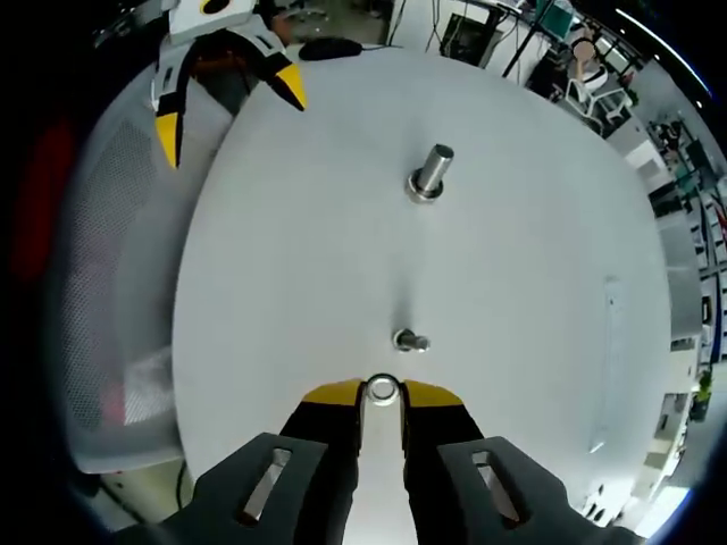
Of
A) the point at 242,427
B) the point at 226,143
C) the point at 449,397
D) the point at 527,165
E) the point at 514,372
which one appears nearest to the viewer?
the point at 449,397

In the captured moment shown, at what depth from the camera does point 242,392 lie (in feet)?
0.575

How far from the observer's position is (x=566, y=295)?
23.0 centimetres

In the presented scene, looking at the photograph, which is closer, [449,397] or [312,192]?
[449,397]

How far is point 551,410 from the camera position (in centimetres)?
19.6

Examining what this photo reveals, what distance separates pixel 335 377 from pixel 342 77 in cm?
39.4

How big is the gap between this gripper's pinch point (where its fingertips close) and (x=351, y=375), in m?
0.071

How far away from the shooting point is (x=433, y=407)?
82 millimetres

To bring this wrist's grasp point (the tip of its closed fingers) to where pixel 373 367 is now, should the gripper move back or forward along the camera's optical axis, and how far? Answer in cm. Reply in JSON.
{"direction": "forward", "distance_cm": 6.7}

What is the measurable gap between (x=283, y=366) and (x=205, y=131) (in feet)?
0.992

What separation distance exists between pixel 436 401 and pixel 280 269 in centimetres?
16.9

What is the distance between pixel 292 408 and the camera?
0.584 feet

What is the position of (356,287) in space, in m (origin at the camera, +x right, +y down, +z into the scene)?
(-0.014, 0.009, 0.206)

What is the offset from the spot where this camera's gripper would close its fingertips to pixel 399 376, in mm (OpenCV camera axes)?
(19, 23, 68)

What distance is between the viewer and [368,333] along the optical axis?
0.651 ft

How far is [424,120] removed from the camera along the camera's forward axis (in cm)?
26.0

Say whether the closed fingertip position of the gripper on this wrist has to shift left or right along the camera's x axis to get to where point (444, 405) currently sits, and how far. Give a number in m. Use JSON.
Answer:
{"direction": "right", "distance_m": 0.024}

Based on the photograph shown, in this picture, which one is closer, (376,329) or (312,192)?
(376,329)

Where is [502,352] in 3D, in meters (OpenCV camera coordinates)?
(0.128, 0.074, 0.206)

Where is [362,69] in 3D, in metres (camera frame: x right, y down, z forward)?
(-0.015, -0.333, 0.279)

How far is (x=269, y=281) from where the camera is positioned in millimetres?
200

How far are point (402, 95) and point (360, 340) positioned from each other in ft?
1.056

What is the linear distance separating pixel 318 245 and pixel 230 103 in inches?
11.09

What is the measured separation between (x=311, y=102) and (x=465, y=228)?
0.254m

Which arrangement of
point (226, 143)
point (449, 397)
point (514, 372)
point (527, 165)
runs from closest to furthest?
point (449, 397)
point (514, 372)
point (226, 143)
point (527, 165)

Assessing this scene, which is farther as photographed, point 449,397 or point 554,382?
point 554,382

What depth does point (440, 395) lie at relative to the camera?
9.0cm
